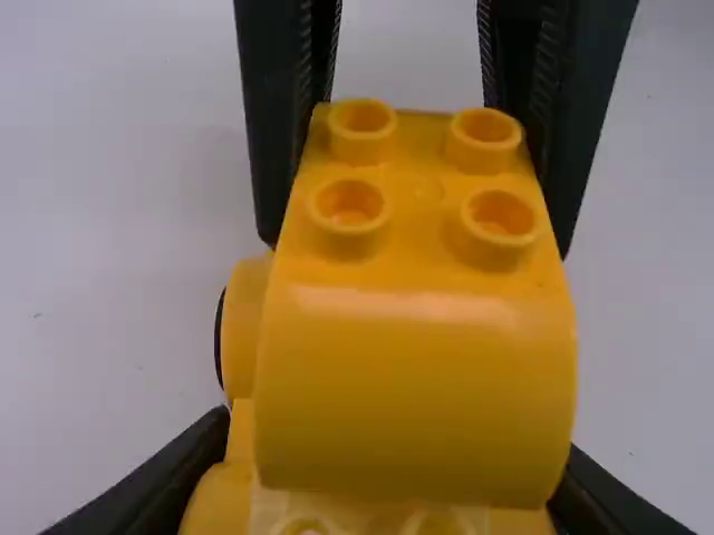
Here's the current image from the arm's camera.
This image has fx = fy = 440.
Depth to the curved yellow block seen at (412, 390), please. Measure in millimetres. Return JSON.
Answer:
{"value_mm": 47}
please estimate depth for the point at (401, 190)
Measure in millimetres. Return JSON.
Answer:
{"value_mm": 58}
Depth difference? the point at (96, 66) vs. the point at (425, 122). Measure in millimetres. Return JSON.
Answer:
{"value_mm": 138}
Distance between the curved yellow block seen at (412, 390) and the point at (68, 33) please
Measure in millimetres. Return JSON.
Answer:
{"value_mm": 276}
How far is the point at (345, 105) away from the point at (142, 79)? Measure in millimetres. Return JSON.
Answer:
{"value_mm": 182}
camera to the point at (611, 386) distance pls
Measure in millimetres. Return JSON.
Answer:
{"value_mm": 114}
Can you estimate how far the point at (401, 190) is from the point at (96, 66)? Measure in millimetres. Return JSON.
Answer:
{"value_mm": 218}
